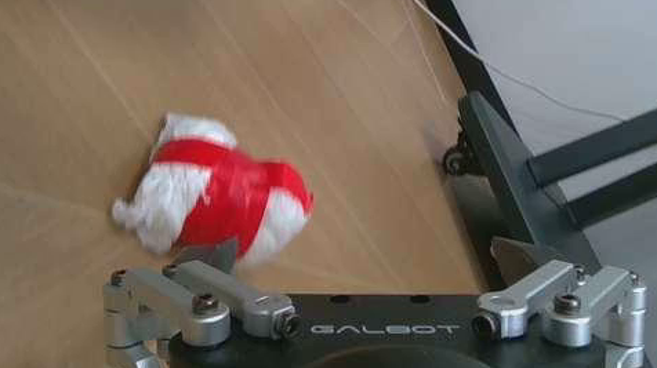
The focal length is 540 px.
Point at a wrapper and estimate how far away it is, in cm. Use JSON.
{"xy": [216, 195], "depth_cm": 24.3}
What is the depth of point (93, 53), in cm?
27.7
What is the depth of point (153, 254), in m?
0.246
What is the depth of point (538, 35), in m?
1.153
